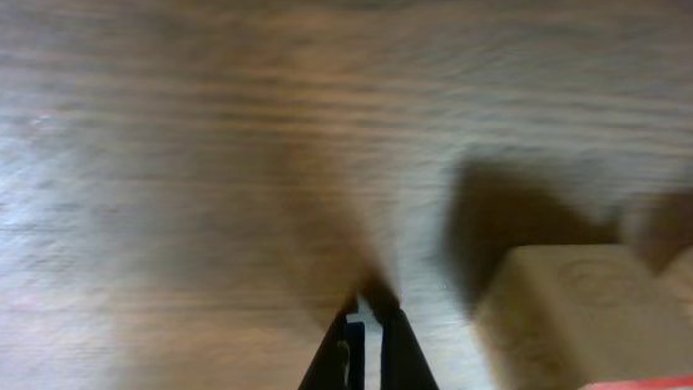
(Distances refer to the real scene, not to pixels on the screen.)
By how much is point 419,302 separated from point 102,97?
73 millimetres

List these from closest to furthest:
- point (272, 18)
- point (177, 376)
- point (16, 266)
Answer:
point (272, 18) < point (16, 266) < point (177, 376)

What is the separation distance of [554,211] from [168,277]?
77 millimetres

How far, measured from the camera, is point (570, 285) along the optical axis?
0.08 m

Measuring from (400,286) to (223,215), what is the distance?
41 mm

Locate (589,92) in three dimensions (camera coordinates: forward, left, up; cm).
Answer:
(6.4, -3.9, 1.6)

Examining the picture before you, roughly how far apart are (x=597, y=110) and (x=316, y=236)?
5.3 centimetres

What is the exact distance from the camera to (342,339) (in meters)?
0.08

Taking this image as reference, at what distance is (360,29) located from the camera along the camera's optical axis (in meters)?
0.05

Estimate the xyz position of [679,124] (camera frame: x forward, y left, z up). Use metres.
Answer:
(0.070, -0.059, 0.012)

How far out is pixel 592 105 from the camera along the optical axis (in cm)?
6.5

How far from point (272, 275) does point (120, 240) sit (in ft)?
0.09

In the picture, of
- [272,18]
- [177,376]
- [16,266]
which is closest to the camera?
[272,18]

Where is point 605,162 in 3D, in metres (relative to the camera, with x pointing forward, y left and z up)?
(0.073, -0.048, 0.006)

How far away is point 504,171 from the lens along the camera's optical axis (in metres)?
0.07

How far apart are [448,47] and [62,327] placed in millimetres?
91

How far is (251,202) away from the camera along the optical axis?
0.07 meters

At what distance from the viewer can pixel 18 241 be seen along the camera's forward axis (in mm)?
69

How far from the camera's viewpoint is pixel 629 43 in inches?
2.33

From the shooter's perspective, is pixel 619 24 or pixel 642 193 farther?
pixel 642 193

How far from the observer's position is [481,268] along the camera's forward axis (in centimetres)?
8.8

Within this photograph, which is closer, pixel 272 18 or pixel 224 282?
pixel 272 18
